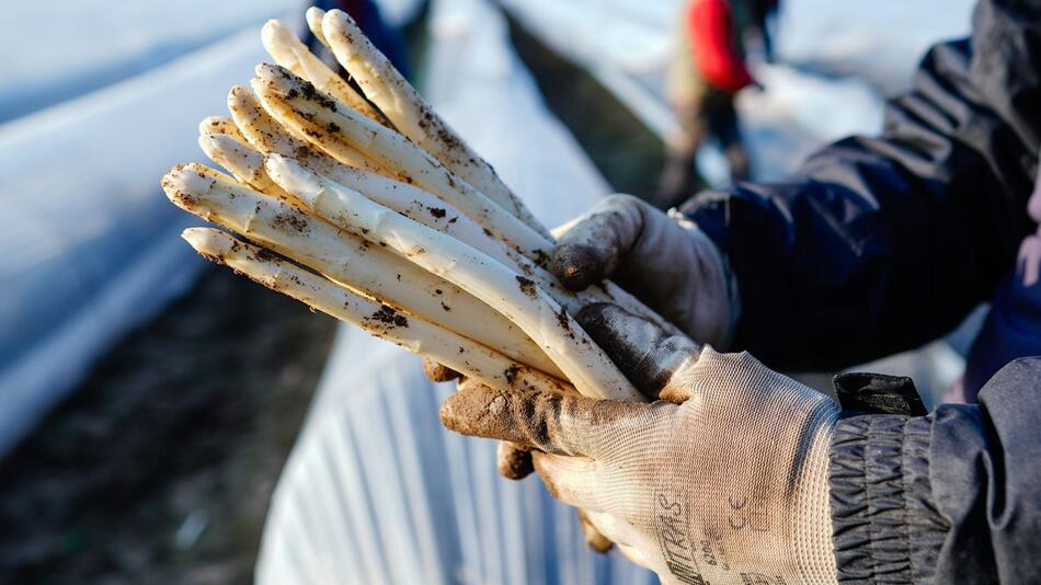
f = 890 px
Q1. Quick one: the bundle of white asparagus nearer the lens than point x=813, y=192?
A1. Yes

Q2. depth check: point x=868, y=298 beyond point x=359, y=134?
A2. Yes

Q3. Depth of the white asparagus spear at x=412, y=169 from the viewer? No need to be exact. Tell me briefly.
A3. Close to 38 centimetres.

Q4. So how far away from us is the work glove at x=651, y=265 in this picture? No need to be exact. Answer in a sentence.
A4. It's roughly 43 centimetres from the lens.

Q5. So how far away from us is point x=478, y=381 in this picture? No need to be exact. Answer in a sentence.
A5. That's 38 centimetres.

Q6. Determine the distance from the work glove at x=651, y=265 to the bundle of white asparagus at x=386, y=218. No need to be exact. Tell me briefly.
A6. Close to 15 centimetres.

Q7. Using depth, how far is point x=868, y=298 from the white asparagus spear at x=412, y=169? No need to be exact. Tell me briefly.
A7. About 24 centimetres apart.

